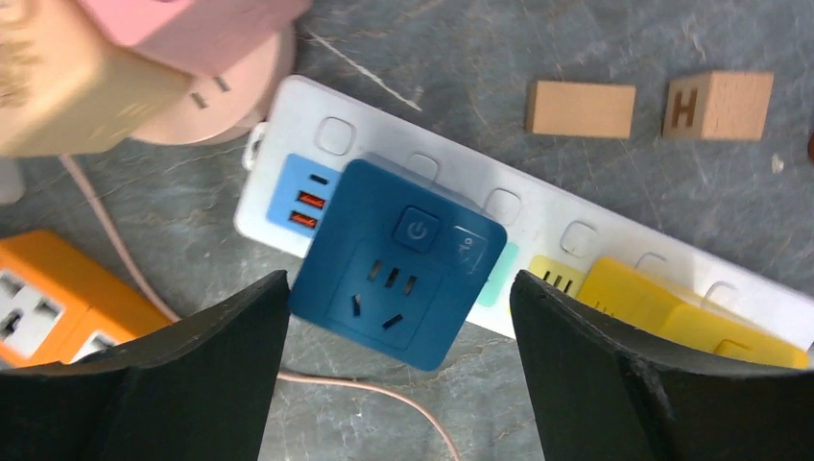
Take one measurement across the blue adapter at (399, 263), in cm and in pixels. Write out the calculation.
Physical size: about 5.8 cm
Endpoints: (318, 227), (476, 298)
Size in the image = sqrt((476 - 318)^2 + (298 - 227)^2) = 173 px
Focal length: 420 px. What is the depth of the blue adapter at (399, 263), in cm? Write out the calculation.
Distance = focal length * physical size / size in the image = 420 * 5.8 / 173 = 14.1 cm
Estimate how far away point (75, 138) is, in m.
0.152
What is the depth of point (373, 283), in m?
0.140
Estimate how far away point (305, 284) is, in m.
0.139
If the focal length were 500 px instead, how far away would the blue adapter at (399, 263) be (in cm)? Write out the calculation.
Distance = focal length * physical size / size in the image = 500 * 5.8 / 173 = 16.8 cm
